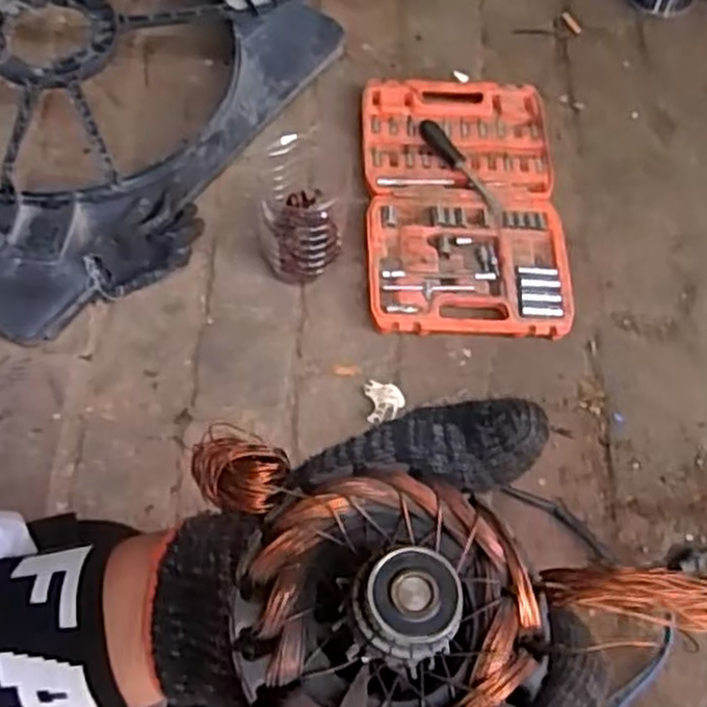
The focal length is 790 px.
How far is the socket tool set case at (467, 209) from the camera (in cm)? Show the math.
Edges: (467, 81), (467, 334)
Physical span: about 33.1 cm
Apparent span = 334 - 81 = 253 px
Distance from the camera = focal length * physical span / apparent span = 790 * 33.1 / 253 = 103.4 cm
